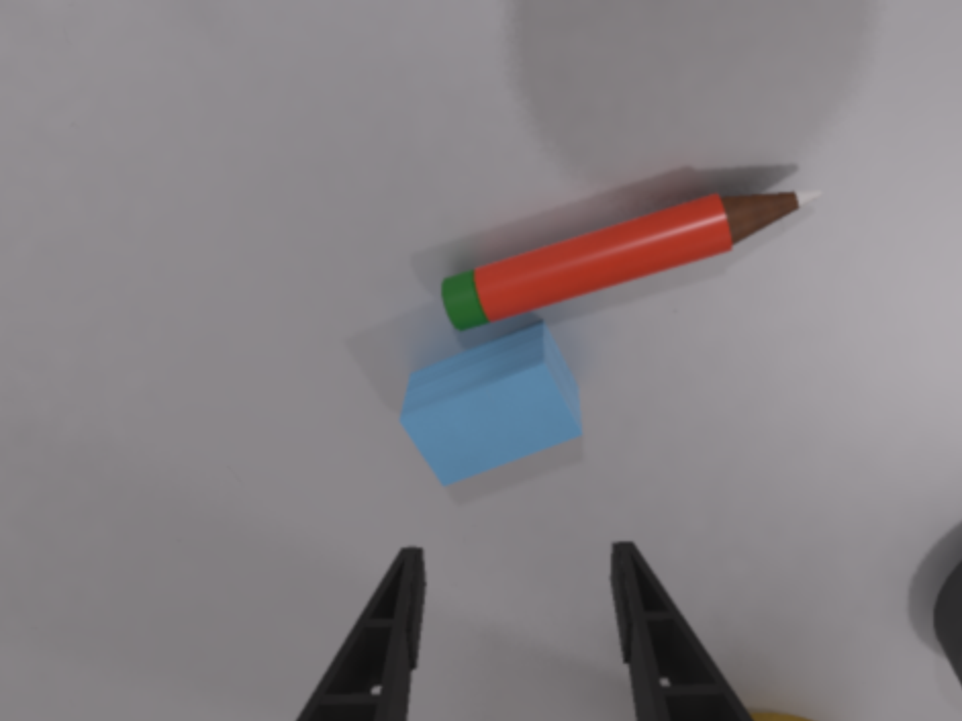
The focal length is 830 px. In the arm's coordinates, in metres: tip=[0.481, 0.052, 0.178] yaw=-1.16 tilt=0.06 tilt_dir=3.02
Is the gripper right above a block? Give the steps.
Block: at (493, 405)
Going straight down, the gripper lands at: (523, 297)
Gap right in the image ≈ -0.009 m
Gap up in the image ≈ -0.030 m
Image right, in the arm's axes = (cos(yaw), sin(yaw)) = (cos(-1.16), sin(-1.16)) = (0.399, -0.917)
Image up, in the arm's axes = (-sin(yaw), cos(yaw)) = (0.917, 0.399)
Move = gap right · image right + gap up · image up = -0.009 · (0.399, -0.917) + (-0.030) · (0.917, 0.399) = (-0.031, -0.004) m
Target = tip + move = (0.481, 0.052) + (-0.031, -0.004) = (0.450, 0.048) m
Length of the move = √((-0.031)² + (-0.004)²) = 0.031 m
Lined up (within 0.02 m)? 0.031 ≥ 0.02, so no
